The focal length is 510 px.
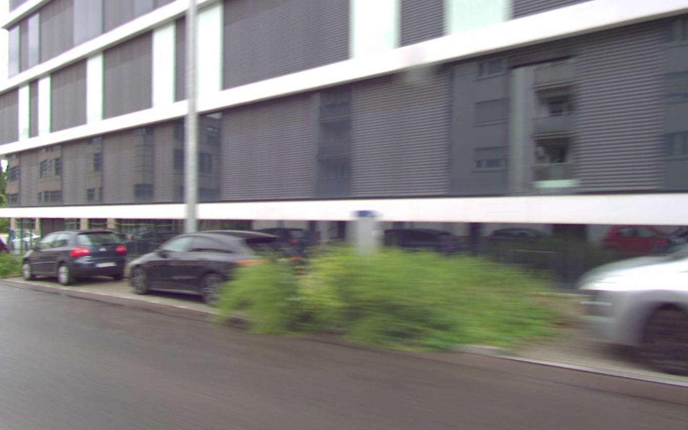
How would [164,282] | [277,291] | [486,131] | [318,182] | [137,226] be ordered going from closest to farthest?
[277,291]
[164,282]
[486,131]
[318,182]
[137,226]

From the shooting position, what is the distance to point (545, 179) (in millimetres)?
11107

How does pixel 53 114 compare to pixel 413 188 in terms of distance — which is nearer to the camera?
pixel 413 188

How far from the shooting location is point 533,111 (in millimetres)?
12971

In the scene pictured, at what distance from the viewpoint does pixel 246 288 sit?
7994 millimetres

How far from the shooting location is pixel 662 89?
966 cm

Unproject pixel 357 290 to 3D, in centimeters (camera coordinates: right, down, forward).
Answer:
(17, 98, 681)

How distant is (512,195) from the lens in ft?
35.7

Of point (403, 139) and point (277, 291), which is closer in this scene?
point (277, 291)

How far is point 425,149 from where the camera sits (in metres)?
12.4

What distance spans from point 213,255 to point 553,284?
5.78 m

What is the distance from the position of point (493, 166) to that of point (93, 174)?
59.0 feet

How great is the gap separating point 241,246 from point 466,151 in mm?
5584

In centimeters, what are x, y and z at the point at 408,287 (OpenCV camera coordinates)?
(81, 90, 660)

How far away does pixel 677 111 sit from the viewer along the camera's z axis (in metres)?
9.52

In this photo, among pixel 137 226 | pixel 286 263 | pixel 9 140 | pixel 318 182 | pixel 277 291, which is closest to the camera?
pixel 277 291

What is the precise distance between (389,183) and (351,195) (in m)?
1.17

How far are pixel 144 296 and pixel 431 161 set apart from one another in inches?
286

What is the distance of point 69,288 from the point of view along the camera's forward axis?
12.5 meters

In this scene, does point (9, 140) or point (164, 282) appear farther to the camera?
point (9, 140)

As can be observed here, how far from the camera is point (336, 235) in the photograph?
46.4ft

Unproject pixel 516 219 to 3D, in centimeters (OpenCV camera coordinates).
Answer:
(350, 9, 1082)

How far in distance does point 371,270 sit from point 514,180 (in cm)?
547
